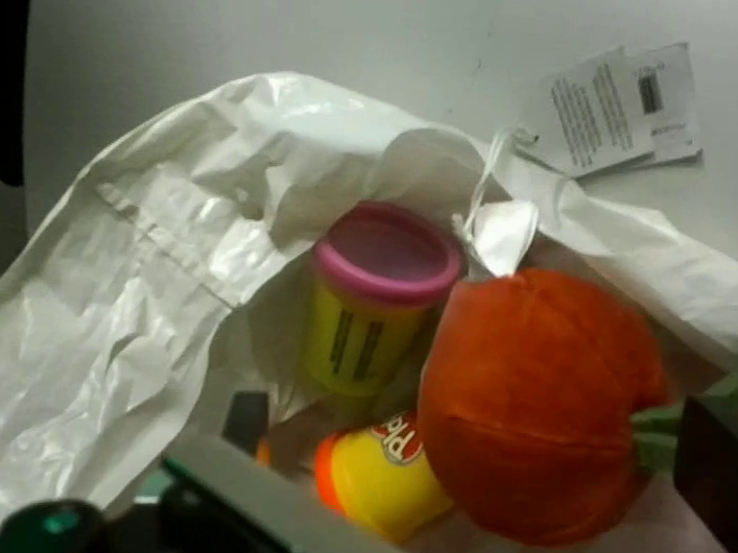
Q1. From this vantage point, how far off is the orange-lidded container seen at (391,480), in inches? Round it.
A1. 10

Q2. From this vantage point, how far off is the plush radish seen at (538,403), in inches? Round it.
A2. 8

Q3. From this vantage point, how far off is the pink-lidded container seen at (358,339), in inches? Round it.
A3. 10

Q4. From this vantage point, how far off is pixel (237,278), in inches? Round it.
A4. 10

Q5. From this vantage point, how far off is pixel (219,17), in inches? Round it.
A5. 12

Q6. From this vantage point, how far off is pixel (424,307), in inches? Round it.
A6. 10

